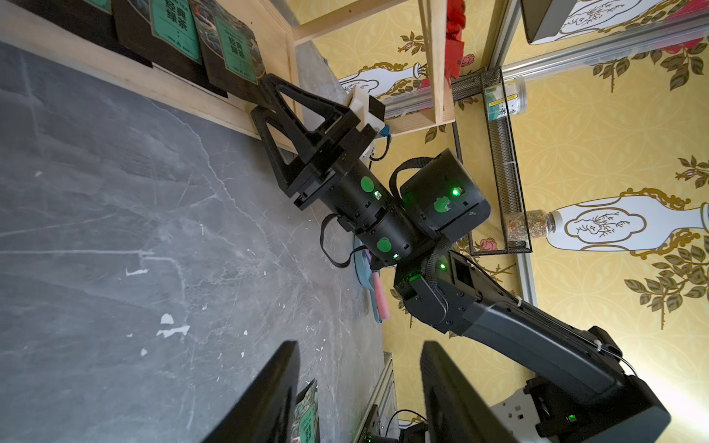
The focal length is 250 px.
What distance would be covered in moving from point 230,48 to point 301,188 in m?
0.142

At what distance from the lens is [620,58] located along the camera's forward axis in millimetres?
648

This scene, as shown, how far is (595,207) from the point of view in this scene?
64.2 cm

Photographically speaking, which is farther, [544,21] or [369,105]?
[544,21]

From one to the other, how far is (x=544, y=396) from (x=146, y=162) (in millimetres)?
498

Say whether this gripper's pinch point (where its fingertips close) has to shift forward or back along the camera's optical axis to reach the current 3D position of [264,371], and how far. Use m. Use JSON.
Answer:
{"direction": "back", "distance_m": 0.020}

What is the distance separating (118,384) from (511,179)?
2.503 feet

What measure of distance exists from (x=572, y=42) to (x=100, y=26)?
0.929m

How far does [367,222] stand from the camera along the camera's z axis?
0.244 m

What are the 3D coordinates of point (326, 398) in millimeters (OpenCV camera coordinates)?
(-45, 262, 377)

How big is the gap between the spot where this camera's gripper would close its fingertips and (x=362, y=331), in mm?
505

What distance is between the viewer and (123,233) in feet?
0.530

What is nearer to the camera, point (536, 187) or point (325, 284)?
point (325, 284)

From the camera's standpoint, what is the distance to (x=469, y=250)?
2.376 feet

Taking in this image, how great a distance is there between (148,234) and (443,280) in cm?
24.3

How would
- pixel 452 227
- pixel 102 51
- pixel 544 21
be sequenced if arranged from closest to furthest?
pixel 102 51 < pixel 452 227 < pixel 544 21

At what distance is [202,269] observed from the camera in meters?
0.211

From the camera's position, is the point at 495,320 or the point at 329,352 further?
the point at 329,352

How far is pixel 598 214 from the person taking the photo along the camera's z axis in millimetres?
639

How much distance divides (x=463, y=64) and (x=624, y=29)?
385 mm

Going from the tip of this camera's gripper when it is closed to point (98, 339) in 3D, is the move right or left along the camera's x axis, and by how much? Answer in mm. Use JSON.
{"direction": "left", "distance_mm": 152}

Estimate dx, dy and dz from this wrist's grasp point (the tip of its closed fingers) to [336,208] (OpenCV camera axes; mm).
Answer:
(-19, -57, 149)

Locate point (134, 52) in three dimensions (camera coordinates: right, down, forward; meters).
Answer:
(-0.144, -0.099, 0.160)

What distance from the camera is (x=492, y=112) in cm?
63.5

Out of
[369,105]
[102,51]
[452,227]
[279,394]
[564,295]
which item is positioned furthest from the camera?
[564,295]

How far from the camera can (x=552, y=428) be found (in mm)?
296

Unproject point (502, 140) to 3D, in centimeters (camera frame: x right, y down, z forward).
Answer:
(38.8, -18.4, 65.5)
